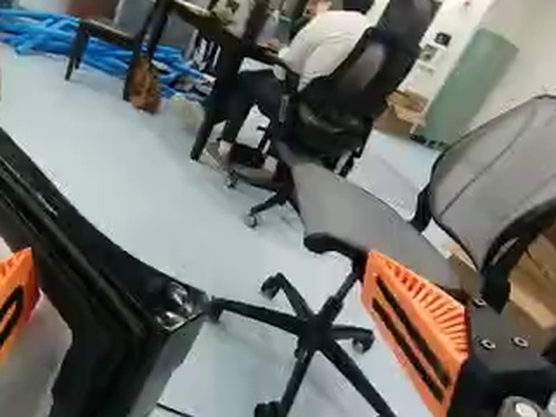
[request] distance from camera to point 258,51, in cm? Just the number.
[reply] 216.5
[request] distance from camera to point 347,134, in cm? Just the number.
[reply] 217.6
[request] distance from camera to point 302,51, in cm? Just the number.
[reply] 194.5
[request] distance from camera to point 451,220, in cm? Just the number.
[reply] 130.4
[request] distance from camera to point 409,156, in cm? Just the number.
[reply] 599.8
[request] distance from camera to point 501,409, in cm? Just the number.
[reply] 12.2
